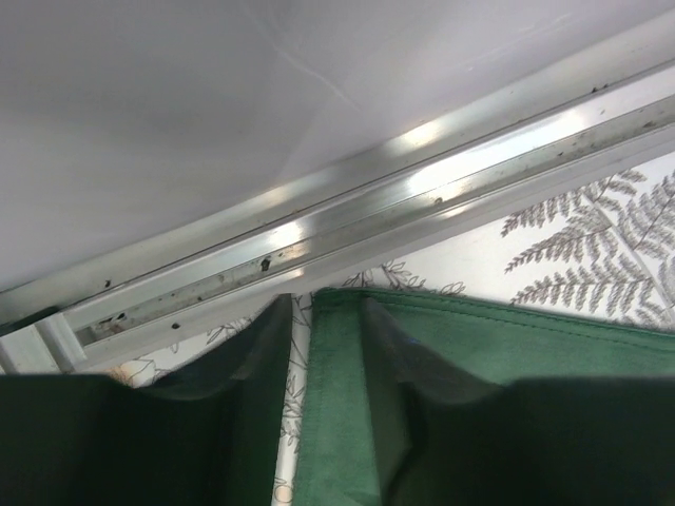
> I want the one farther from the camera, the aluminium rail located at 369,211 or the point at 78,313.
the point at 78,313
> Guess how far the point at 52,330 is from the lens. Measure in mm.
~191 mm
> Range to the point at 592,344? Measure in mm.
~144 mm
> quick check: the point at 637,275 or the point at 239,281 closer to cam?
the point at 637,275
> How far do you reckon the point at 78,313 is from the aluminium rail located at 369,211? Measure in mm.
~141 mm
